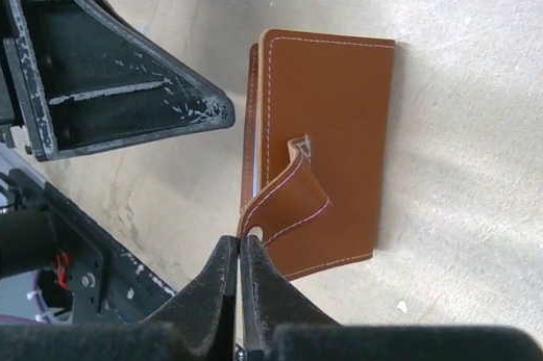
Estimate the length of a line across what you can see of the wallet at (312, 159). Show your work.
Physical size ~ 10.4 cm
Opposite edges: (302, 276), (323, 34)
Apparent size = sqrt((323 - 302)**2 + (276 - 34)**2) = 243 px
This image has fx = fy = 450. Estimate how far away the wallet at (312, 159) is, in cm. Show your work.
Depth = focal length * physical size / apparent size = 450 * 10.4 / 243 = 19.3 cm
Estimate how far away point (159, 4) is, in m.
0.311
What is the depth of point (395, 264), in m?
0.227
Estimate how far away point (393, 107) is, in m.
0.215
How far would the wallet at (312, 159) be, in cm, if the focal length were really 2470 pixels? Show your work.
Depth = focal length * physical size / apparent size = 2470 * 10.4 / 243 = 105.7 cm
